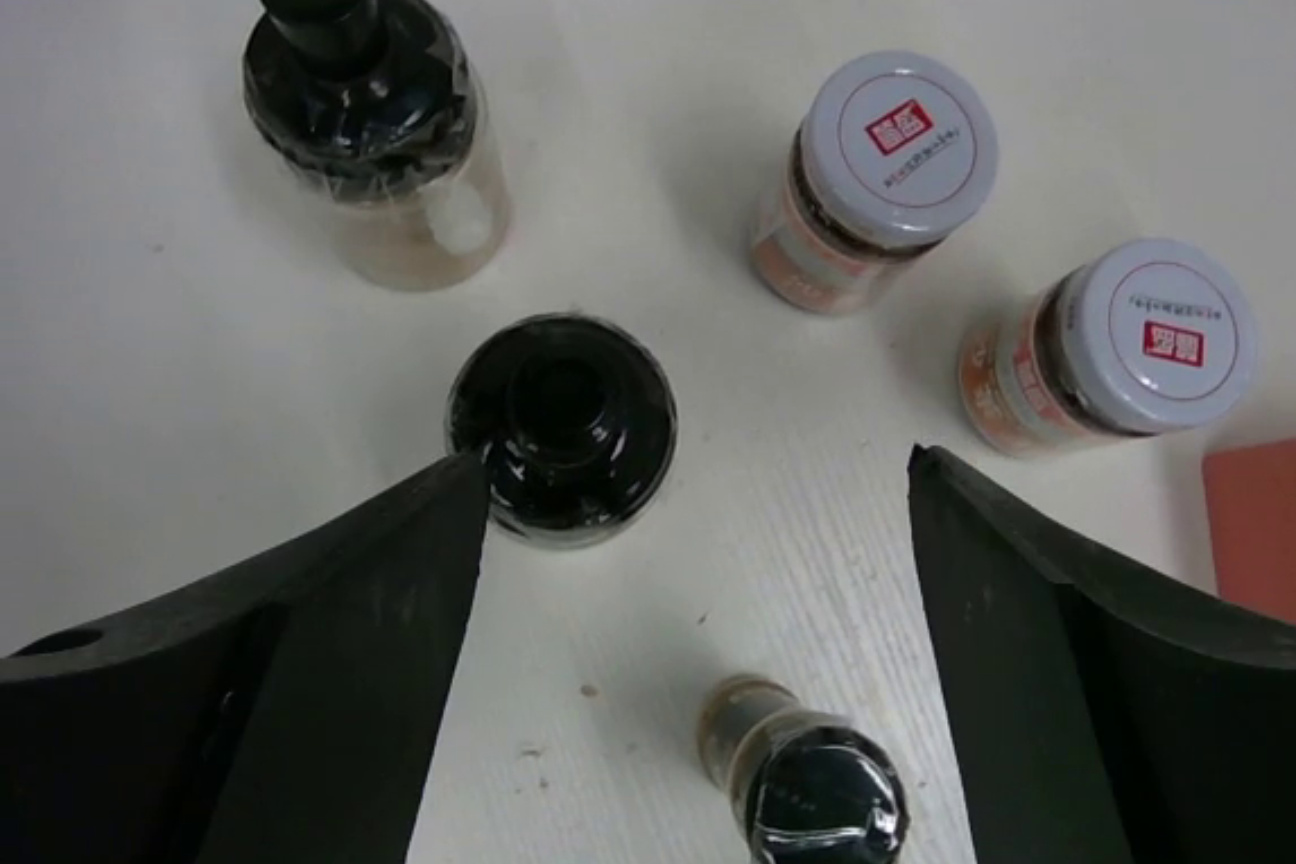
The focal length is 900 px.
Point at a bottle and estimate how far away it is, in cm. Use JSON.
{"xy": [365, 93], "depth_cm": 22.4}
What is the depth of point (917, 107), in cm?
27.5
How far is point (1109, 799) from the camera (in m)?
0.073
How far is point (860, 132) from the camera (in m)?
0.270
